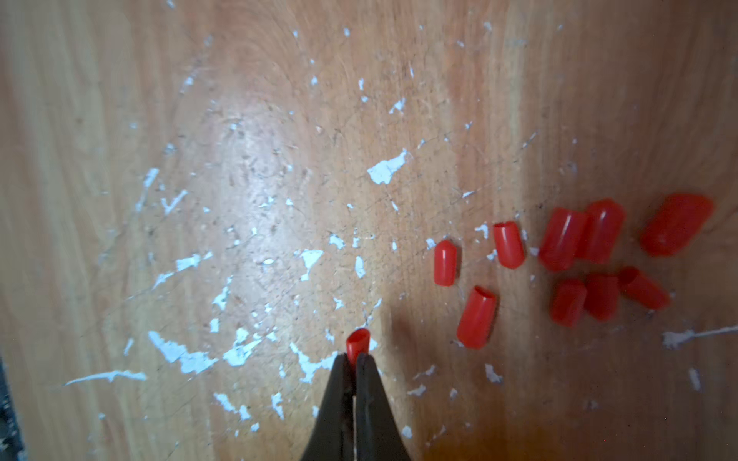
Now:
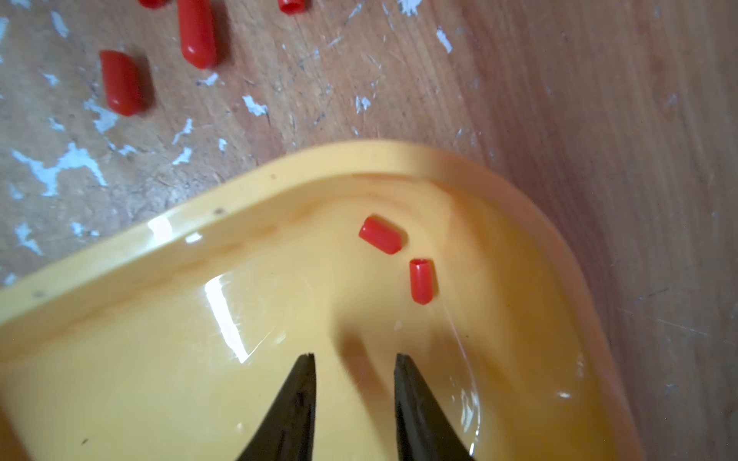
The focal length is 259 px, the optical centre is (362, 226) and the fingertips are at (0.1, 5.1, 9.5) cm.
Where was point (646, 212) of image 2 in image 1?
out of view
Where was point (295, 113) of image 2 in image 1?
[526, 391]
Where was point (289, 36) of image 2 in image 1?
[545, 331]
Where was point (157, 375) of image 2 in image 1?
out of view
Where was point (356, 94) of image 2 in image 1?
[589, 394]
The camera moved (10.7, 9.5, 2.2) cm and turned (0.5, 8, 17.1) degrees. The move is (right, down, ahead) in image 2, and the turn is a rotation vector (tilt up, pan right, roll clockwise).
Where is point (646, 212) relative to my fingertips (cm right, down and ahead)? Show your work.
Same point in image 1: out of view, so can't triangulate
Estimated depth ≈ 12.5 cm
Right of the camera = (x - centre x) * depth / focal length = (646 - 362) * 12.5 / 259 = 13.7 cm
Down from the camera = (y - centre y) * depth / focal length = (212 - 226) * 12.5 / 259 = -0.7 cm
From the fingertips = (right, down, depth) - fingertips = (13.7, -0.7, 12.5) - (0.1, 5.1, 9.5) = (13.6, -5.8, 3.0) cm
If I closed now, would that point be between the fingertips? no
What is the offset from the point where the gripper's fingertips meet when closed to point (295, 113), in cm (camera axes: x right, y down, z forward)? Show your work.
Same point in image 1: (526, 391)
Lens distortion: small
With the camera's turn undone = (526, 391) rotated by (-0.5, -8, -17.1) degrees = (517, 334)
Disparity in x = 517 - 295 = 222 px
Pixels from centre = 517 - 362 = 155 px
Depth = (focal length * move right - pixels from centre * move ahead) / disparity = (259 * 10.7 - 155 * 2.2) / 222 = (2771.3 - 341) / 222 = 2430.3 / 222 = 10.9 cm
Right of the camera ≈ -2.8 cm
Down from the camera ≈ -4.4 cm
From the fingertips = (right, down, depth) - fingertips = (-2.8, -4.4, 10.9) - (0.1, 5.1, 9.5) = (-2.9, -9.5, 1.4) cm
If I closed now, would that point be between the fingertips? no
